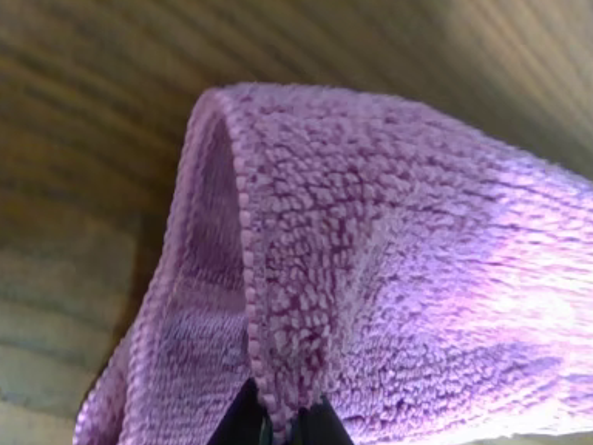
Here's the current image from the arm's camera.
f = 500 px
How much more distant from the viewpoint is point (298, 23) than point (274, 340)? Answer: 26 millimeters.
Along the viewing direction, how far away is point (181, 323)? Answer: 99 millimeters.
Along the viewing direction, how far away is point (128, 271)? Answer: 109 millimeters.
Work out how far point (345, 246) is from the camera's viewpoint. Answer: 96 millimeters.
